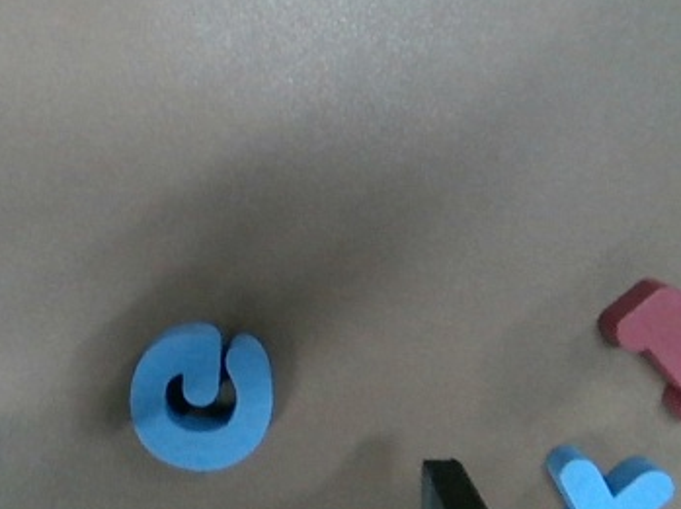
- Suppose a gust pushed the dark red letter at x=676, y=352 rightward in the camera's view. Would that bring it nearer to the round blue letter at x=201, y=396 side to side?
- no
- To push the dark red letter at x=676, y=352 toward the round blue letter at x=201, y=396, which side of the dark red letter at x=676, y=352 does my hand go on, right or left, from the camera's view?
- right
